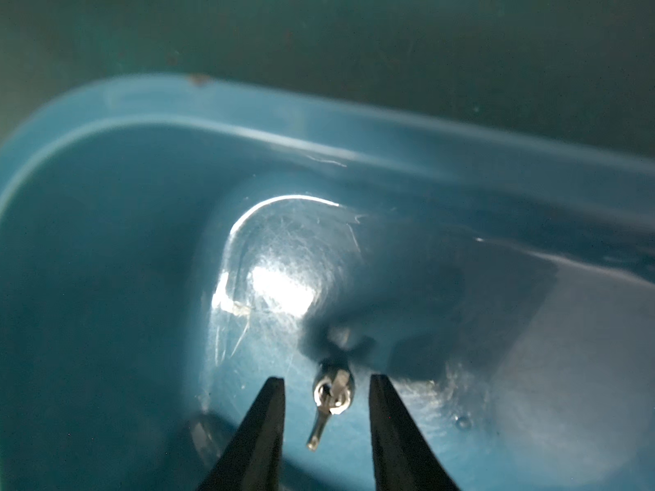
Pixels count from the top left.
Prompt: Report the point-to-point distance between the wing nut at pixel (331,393) and pixel (542,65). Answer in cm. Round it. Digits only.
Response: 13

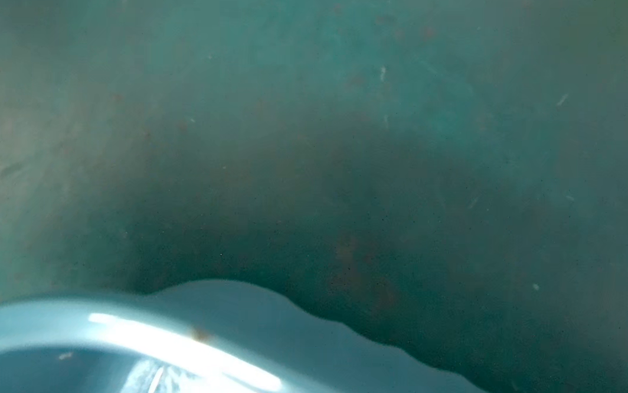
Prompt: Report the point-to-point distance between pixel (295,267) and pixel (278,120). Answer in cm. Round it. Digits only.
Response: 4

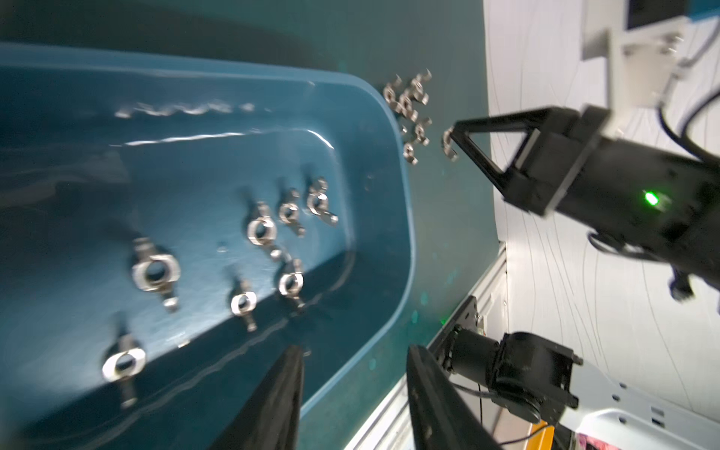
Prompt: Report the point-to-point distance between pixel (617,146) and the wing nuts at pixel (261,229). Answer in cm. Round it. Digits only.
Response: 24

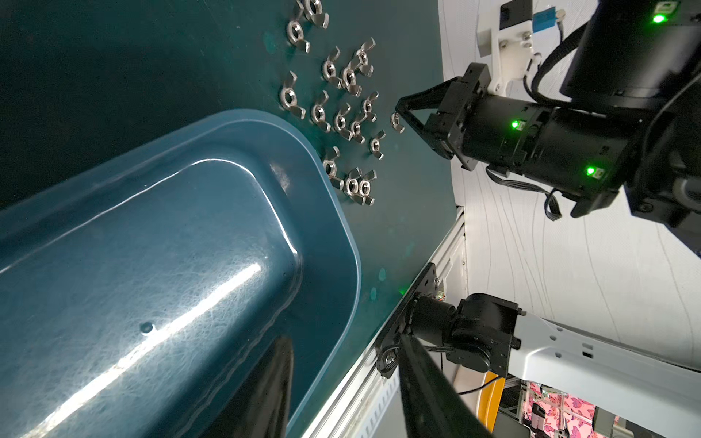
Prompt: Report the point-to-point distance between pixel (621,247) and the box at pixel (341,234). Answer in cm. Round it. Digits only.
Response: 57

